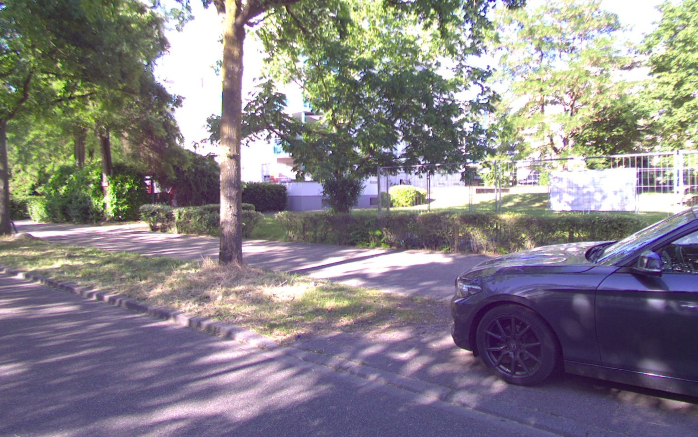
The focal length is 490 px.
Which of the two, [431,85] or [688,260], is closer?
[688,260]

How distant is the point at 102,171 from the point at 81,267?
1476 cm

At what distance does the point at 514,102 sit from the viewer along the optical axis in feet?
86.1

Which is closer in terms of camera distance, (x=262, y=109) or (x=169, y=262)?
(x=169, y=262)

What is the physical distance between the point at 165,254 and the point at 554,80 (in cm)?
2096

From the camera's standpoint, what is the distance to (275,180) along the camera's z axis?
3276 centimetres

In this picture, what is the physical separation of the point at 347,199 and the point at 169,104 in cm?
890

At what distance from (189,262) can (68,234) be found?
12.0 meters

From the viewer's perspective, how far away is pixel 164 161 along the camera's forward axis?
23.5m

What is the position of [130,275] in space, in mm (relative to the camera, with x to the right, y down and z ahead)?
(-4060, 1006, 9119)

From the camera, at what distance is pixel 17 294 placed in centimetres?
830

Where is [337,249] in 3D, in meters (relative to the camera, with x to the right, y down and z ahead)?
(-0.28, 0.75, 12.40)

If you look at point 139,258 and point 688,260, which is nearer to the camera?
point 688,260

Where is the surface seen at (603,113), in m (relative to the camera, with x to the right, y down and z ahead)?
(13.39, -5.38, 25.11)

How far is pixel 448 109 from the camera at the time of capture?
14374 mm

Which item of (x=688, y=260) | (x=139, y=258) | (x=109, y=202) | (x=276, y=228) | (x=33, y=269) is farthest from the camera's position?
(x=109, y=202)

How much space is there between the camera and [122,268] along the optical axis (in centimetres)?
1016

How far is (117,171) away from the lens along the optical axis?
2386cm

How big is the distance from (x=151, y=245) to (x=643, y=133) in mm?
23611

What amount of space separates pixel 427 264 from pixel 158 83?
603 inches

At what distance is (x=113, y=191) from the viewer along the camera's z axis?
23135 mm

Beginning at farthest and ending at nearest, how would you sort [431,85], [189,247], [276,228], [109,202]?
[109,202] → [276,228] → [431,85] → [189,247]

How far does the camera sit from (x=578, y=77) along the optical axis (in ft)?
72.5
